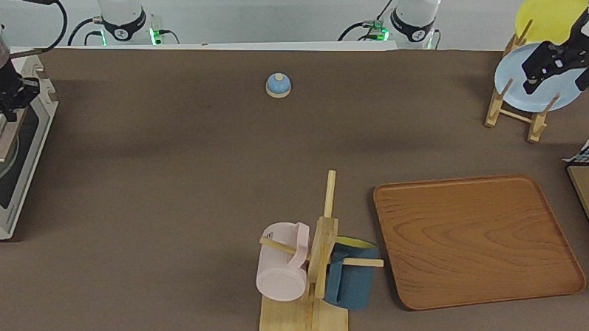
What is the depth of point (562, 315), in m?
0.850
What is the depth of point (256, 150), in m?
1.054
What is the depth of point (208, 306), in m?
0.847
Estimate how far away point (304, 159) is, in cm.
104.3
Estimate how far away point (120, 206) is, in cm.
96.5
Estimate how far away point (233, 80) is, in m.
1.177
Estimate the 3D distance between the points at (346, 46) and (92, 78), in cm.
68.3
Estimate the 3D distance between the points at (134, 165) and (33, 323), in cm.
36.1
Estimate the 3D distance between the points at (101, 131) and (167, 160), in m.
0.184
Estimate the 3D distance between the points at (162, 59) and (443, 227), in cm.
80.8
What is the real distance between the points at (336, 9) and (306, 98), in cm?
92.1
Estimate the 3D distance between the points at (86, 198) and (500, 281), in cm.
85.7
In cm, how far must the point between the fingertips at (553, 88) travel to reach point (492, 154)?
32.5
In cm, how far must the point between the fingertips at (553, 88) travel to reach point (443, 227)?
34.4
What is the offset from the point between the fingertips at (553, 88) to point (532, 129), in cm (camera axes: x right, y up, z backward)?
16.2, -6.2, -33.6
